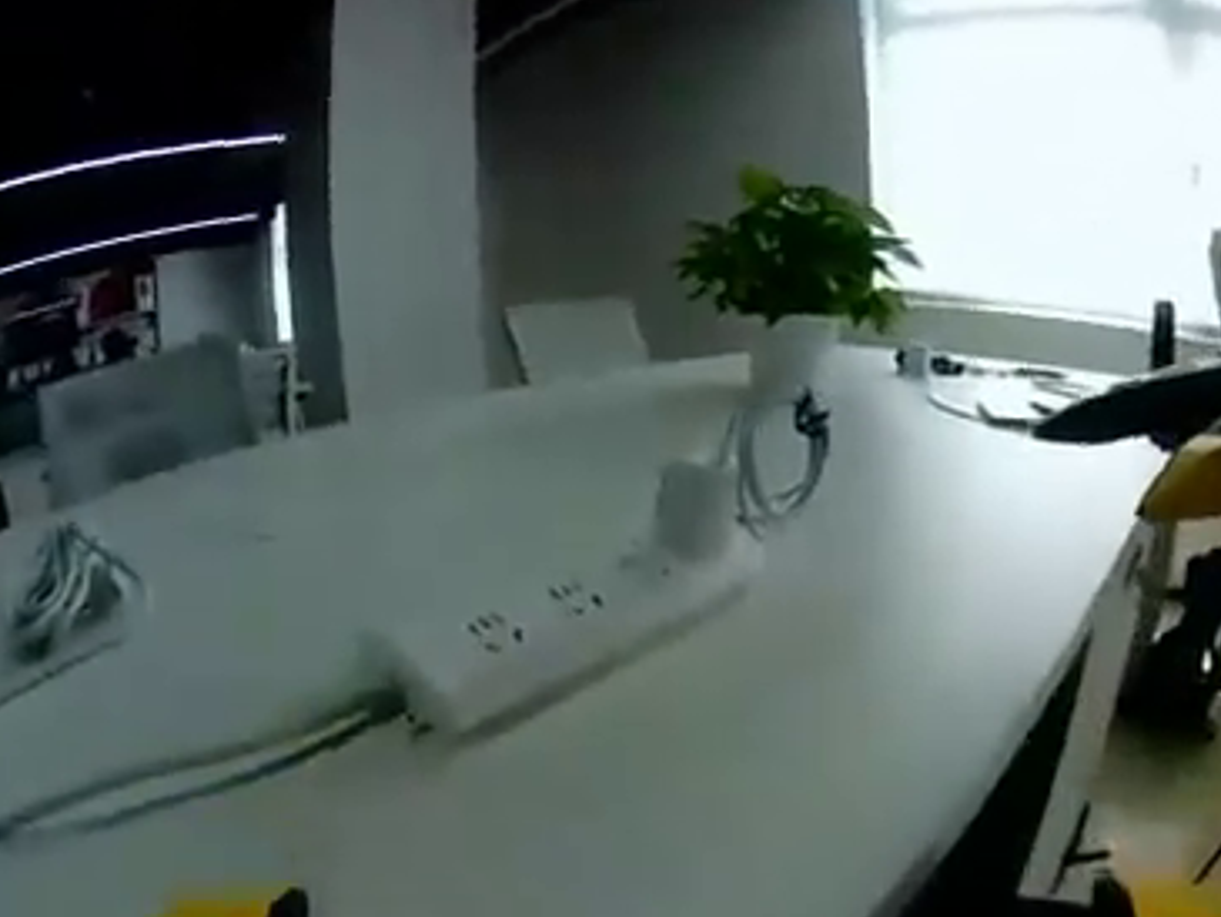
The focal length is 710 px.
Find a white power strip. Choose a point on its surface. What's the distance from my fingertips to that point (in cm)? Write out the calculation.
Where the fingertips would meet: pixel (669, 838), depth: about 12.4 cm
White power strip: pixel (506, 657), depth: about 29.2 cm
Forward = object depth - fingertip depth = 29.2 - 12.4 = 16.8 cm
Right of the fingertips: about -7.2 cm
Down from the fingertips: about -1.1 cm
Total distance = sqrt(forward^2 + right^2 + down^2) = sqrt(16.8^2 + (-7.2)^2 + (-1.1)^2) = 18.3 cm
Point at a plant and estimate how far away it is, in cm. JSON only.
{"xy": [804, 249], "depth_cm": 96.8}
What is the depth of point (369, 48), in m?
2.197
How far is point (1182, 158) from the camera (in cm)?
153.5
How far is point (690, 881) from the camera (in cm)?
19.6
